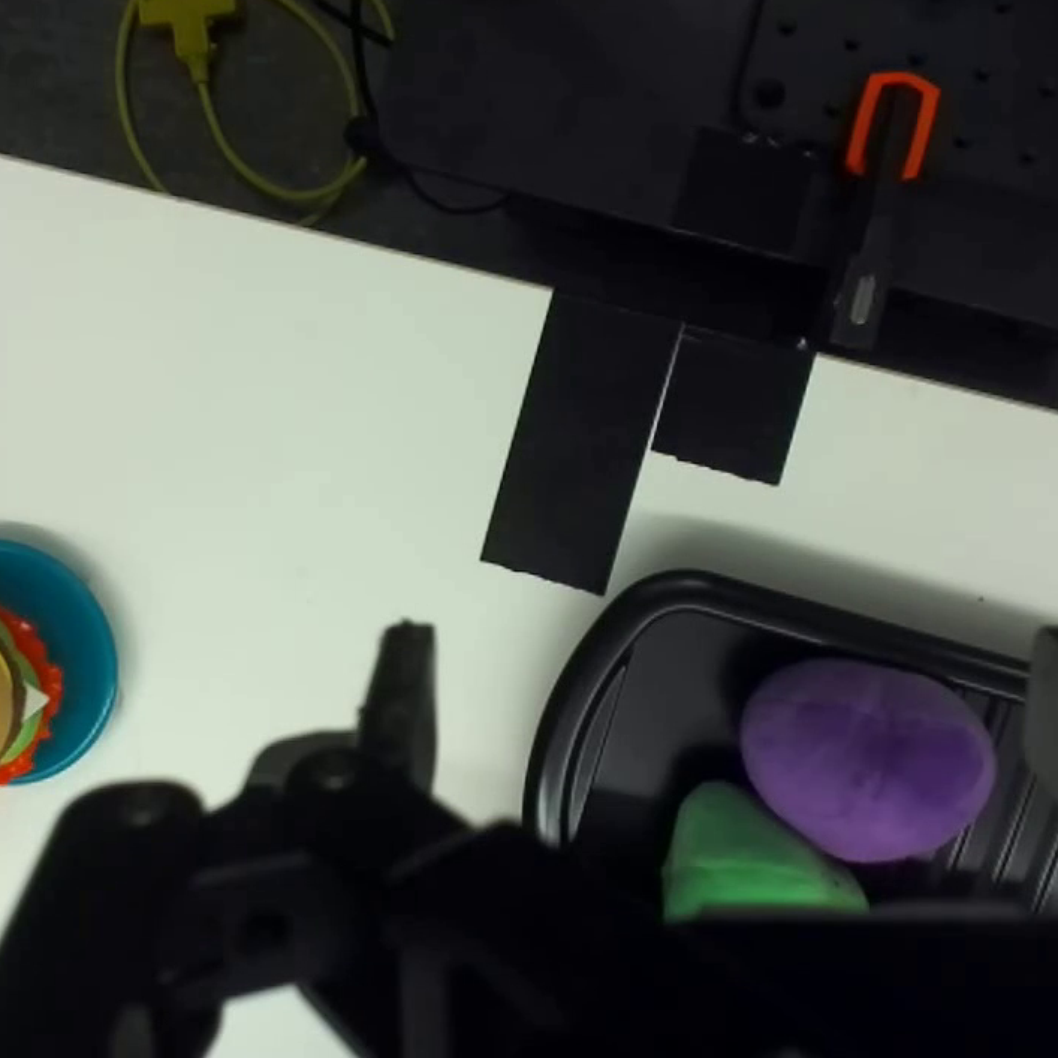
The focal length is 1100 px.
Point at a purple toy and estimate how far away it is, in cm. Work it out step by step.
Pixel: (865, 741)
Opposite edges: (842, 859), (887, 667)
Apparent span = √((887 − 842)² + (859 − 667)²) = 197 px
Real span ≈ 6.7 cm
Depth = focal length × real span / apparent span = 1100 × 6.7 / 197 = 37.4 cm
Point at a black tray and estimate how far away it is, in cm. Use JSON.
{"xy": [693, 633], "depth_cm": 41.8}
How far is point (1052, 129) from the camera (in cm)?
43.5
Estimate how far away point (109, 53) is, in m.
1.21
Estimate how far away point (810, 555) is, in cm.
41.9
